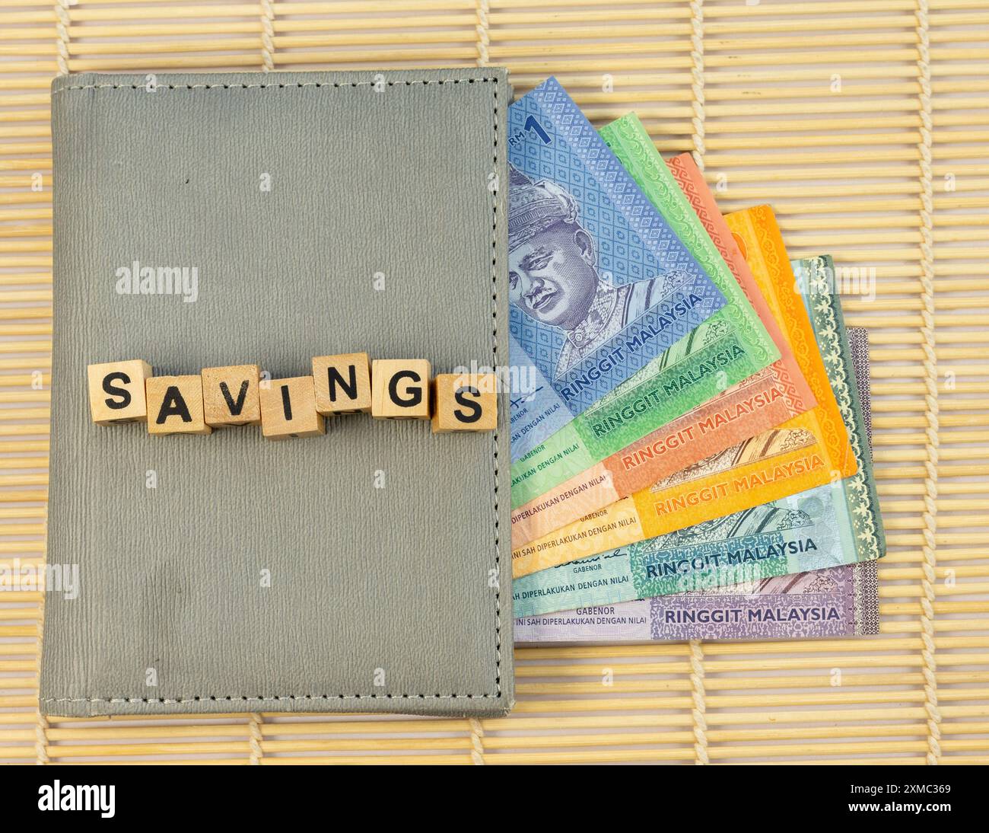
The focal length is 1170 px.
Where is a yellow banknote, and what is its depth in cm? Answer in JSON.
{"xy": [738, 464], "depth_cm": 27.1}
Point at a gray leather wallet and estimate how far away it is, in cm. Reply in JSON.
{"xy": [278, 295], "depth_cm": 26.1}
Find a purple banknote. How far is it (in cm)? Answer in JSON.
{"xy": [738, 604], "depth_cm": 27.1}
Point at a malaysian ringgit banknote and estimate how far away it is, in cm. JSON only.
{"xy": [710, 416], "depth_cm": 27.0}
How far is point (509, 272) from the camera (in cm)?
26.9
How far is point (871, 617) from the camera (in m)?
0.272
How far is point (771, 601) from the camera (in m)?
0.271
